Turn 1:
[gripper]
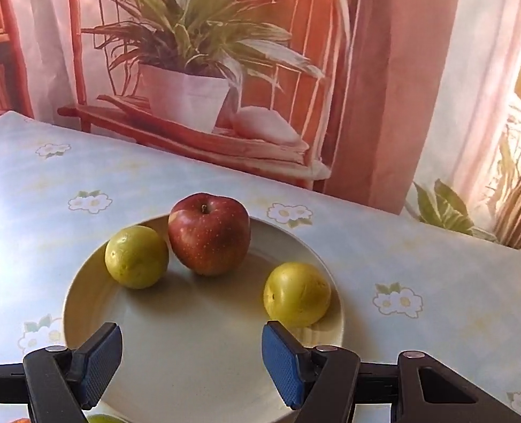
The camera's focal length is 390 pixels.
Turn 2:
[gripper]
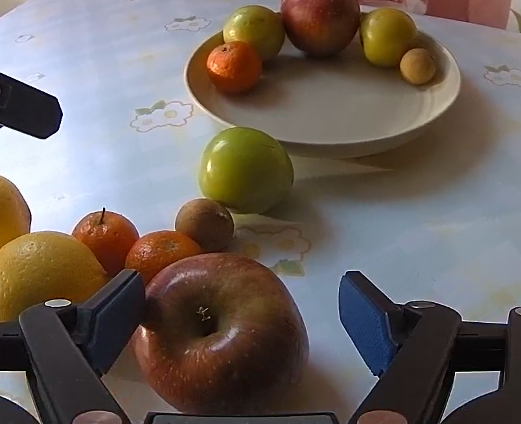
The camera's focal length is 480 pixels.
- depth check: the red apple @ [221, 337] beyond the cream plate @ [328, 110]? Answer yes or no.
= no
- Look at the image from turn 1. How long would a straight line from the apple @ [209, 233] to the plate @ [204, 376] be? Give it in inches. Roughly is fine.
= 4
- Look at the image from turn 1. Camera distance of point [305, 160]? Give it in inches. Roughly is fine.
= 21
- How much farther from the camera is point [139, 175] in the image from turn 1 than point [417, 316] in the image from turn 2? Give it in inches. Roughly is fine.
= 13
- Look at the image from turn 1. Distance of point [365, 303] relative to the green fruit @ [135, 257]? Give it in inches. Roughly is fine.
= 7
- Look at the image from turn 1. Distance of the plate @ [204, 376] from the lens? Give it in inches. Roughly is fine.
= 10
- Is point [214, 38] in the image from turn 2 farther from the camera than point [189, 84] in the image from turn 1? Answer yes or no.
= no
